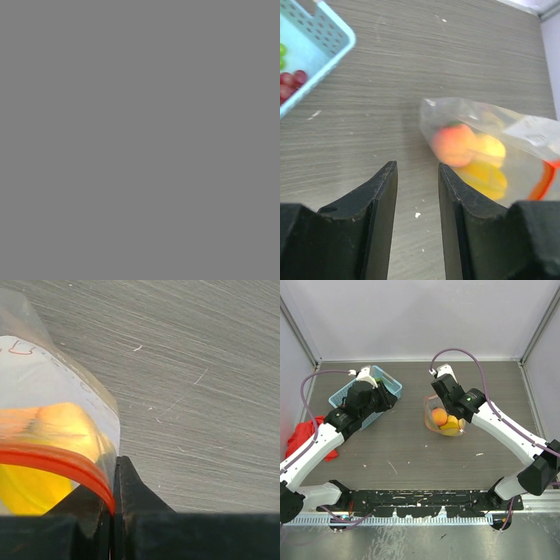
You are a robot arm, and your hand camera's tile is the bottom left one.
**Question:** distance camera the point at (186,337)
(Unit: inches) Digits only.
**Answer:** 16.3

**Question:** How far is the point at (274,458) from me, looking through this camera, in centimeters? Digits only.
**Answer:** 48.3

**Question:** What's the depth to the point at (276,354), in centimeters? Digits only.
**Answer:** 47.3

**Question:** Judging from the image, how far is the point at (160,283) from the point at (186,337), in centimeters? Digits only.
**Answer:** 7.1

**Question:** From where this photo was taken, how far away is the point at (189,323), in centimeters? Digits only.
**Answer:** 41.4

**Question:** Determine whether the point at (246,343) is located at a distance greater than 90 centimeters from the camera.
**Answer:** no

